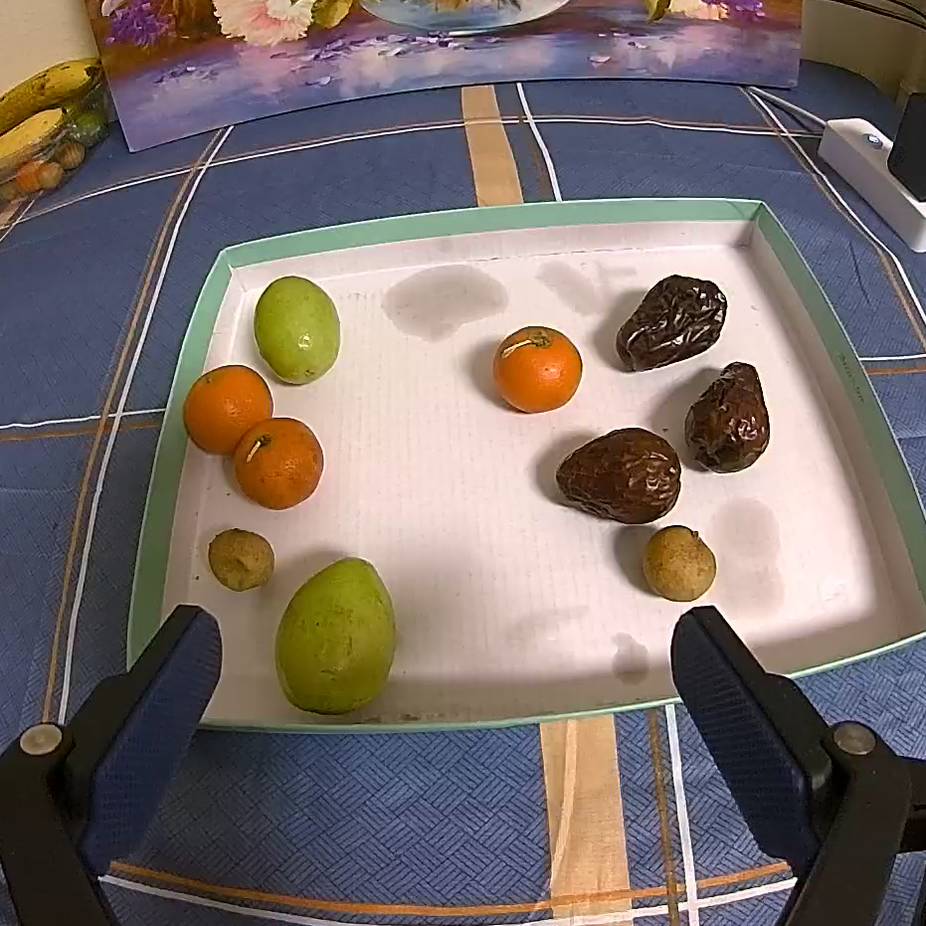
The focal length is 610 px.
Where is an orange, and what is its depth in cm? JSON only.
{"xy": [226, 402], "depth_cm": 23.7}
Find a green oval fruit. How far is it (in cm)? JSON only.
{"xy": [336, 631], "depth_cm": 18.0}
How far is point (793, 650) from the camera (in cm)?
18.7
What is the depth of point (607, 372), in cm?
26.0
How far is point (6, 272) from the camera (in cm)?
37.5
